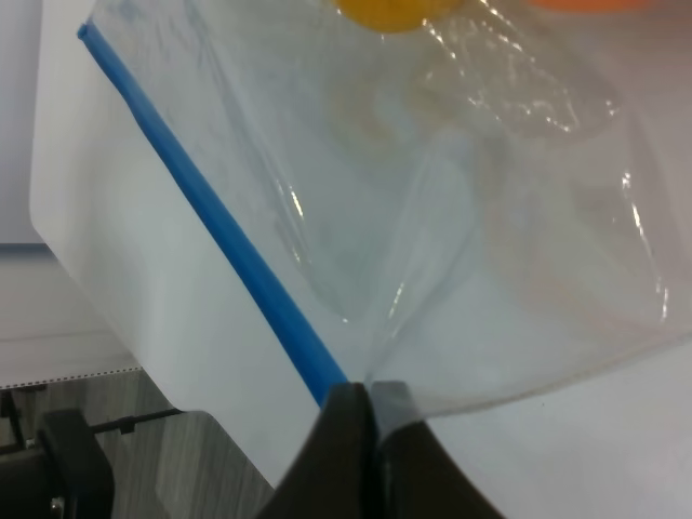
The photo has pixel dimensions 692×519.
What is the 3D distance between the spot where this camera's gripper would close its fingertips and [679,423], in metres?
0.119

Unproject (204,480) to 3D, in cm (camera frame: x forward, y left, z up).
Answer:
(165.9, 35.1, -54.8)

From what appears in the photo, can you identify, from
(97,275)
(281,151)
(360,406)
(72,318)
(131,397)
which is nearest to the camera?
(360,406)

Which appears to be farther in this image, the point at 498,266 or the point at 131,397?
the point at 131,397

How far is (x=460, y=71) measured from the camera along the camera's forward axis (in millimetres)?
250

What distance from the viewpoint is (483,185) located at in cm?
24.1

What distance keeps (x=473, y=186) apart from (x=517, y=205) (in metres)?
0.020

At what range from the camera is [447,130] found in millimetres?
253

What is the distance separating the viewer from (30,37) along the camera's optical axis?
596mm

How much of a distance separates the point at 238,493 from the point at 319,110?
4.542 ft

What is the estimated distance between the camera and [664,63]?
0.630 ft

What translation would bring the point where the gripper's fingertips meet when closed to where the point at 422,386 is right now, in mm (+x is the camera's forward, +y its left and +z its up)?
(143, -27, -19)

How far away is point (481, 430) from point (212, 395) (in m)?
0.193

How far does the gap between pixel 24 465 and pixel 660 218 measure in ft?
1.220

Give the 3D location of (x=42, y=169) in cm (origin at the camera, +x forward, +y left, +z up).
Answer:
(59.6, 27.3, 8.6)

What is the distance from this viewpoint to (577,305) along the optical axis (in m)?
0.215

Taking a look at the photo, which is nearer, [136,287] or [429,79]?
[429,79]

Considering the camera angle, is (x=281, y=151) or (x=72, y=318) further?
(x=72, y=318)

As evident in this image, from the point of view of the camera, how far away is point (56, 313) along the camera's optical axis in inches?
40.14

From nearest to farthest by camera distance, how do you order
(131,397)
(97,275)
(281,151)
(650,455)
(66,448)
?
(650,455), (281,151), (66,448), (97,275), (131,397)

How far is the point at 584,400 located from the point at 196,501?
1652 millimetres

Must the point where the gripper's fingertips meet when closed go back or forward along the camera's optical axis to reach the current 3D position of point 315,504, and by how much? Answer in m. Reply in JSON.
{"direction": "back", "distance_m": 0.040}

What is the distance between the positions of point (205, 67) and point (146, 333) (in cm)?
18.5

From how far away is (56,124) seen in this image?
1.859 feet

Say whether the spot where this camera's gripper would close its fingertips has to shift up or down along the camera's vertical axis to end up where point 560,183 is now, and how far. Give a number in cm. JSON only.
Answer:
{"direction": "up", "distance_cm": 5.7}

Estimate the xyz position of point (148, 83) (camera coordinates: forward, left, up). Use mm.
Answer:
(423, 126, 116)

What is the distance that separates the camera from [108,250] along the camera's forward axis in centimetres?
49.2
